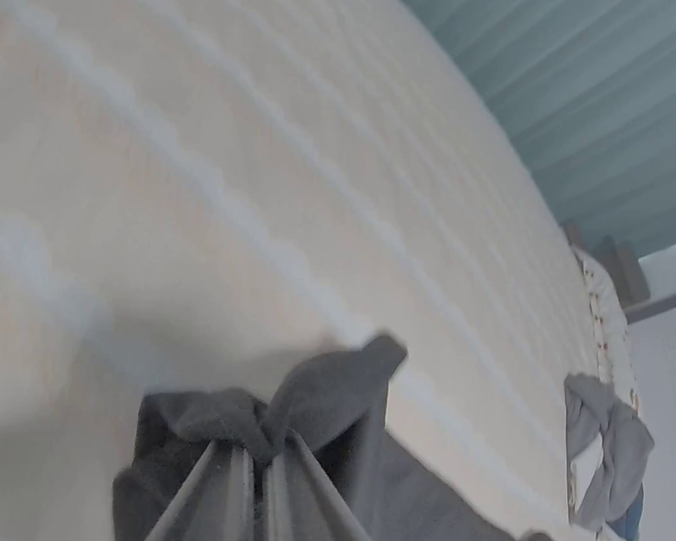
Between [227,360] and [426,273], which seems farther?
[426,273]

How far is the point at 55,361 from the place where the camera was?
0.241 ft

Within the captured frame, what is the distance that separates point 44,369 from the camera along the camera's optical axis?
0.070 metres

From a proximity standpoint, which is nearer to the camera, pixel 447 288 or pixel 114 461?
pixel 114 461

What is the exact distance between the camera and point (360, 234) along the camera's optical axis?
7.90 inches

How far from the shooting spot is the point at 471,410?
0.236m

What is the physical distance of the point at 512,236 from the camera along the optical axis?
493mm

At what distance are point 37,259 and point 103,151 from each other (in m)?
0.051

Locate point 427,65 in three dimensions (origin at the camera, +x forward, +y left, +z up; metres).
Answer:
(0.557, -0.177, 0.366)

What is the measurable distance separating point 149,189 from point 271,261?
6.0 centimetres

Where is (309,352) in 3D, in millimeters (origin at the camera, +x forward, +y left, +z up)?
(145, 12, -36)

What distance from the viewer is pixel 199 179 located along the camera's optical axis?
5.16 inches

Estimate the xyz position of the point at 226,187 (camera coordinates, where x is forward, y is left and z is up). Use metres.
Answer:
(0.140, 0.048, 0.037)

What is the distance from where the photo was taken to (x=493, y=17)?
95.3 centimetres

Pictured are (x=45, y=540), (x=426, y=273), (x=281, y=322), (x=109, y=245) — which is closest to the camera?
(x=45, y=540)

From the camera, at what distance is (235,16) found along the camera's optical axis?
0.195 metres

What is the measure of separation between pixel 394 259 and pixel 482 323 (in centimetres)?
13.2

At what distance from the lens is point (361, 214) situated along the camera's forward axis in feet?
0.687

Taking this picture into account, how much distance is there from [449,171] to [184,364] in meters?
0.352

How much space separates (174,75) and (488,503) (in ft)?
1.144

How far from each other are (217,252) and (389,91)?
0.301 m

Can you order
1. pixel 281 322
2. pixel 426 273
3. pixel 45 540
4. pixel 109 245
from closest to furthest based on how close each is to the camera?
1. pixel 45 540
2. pixel 109 245
3. pixel 281 322
4. pixel 426 273

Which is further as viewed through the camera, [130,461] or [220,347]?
[220,347]
